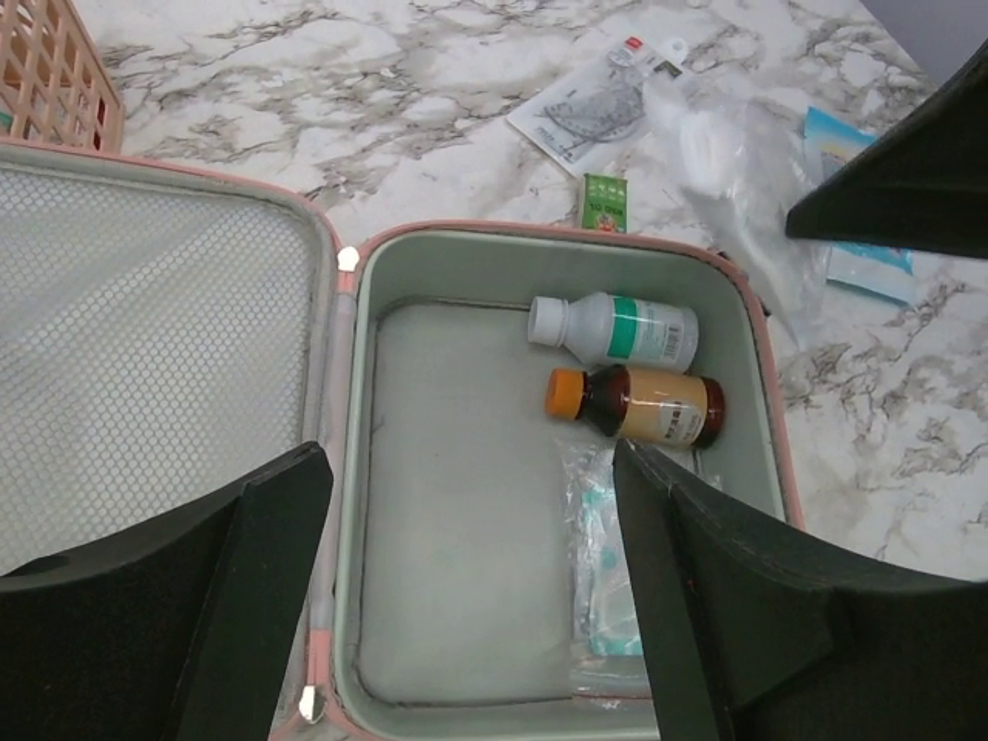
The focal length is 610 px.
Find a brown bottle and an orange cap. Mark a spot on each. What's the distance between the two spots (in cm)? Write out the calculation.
Brown bottle: pixel (650, 405), depth ≈ 34.4 cm
Orange cap: pixel (564, 394), depth ≈ 34.8 cm
Gap in the image plane ≈ 4.9 cm
Depth gap = 34.8 - 34.4 = 0.4 cm
Straight-line distance = √(gap in the image plane² + depth gap²) = √(4.9² + 0.4²) = 4.9 cm
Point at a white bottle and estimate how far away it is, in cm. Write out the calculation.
Pixel: (602, 328)
Edges: (528, 323), (696, 337)
Size in pixels = √((696 - 528)² + (337 - 323)²) = 169 px
Real size ≈ 10.2 cm
Distance from the camera = focal length · real size / size in pixels = 610 · 10.2 / 169 = 36.8 cm
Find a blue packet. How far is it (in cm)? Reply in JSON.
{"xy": [869, 269], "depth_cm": 46.9}
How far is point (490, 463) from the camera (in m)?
0.357
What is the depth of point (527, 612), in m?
0.331
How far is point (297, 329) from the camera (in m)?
0.281
